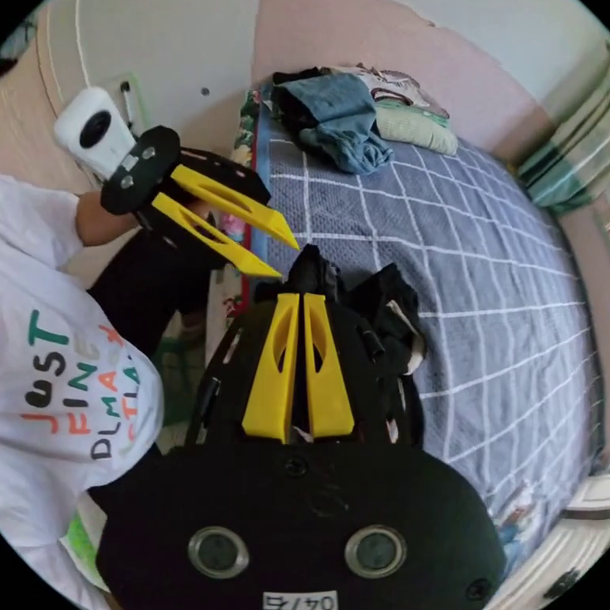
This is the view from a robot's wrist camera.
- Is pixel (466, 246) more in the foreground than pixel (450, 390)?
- no
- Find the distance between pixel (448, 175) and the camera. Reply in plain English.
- Seen from the camera, pixel (448, 175) lies at a depth of 71.9 centimeters.
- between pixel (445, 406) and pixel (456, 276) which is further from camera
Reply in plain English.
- From the camera's viewpoint, the farther of pixel (445, 406) and pixel (456, 276) is pixel (456, 276).
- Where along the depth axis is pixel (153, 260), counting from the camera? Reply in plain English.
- Along the camera's viewing axis, pixel (153, 260) is 40.4 centimeters out.
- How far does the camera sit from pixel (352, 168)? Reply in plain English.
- The z-distance from the camera to pixel (352, 168) is 53.0 centimeters.
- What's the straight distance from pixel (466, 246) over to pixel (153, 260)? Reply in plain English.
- Going straight from pixel (466, 246) to pixel (153, 260) covers 88.3 centimeters.
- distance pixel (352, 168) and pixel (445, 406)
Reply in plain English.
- Measured in 3D, the distance from pixel (352, 168) to pixel (445, 406) is 66.7 centimeters.
